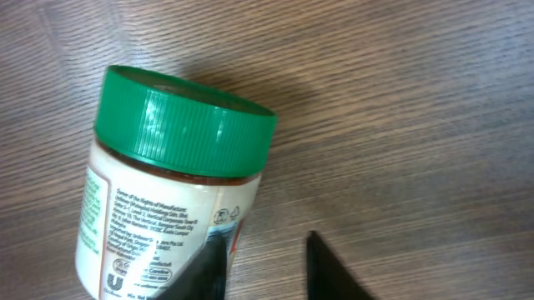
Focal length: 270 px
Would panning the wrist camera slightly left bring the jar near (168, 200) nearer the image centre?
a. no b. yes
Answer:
b
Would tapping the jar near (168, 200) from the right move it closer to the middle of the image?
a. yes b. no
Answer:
b
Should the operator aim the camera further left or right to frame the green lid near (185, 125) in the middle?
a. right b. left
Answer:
b
